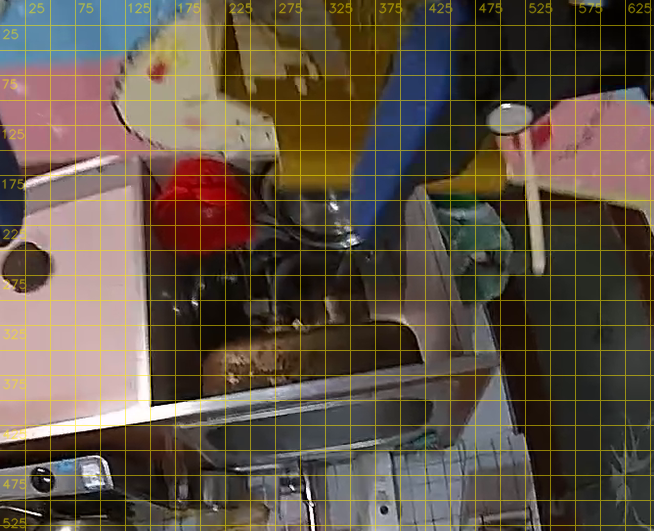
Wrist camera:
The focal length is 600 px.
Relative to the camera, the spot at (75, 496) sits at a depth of 104.6 cm.
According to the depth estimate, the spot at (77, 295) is 119.7 cm from the camera.
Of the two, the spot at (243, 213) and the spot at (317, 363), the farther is the spot at (243, 213).
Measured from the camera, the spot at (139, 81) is 36.4 cm away.
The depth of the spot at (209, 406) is 97.7 cm.
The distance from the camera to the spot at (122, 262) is 121.2 cm.
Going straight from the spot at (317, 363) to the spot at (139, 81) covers 79.2 cm.
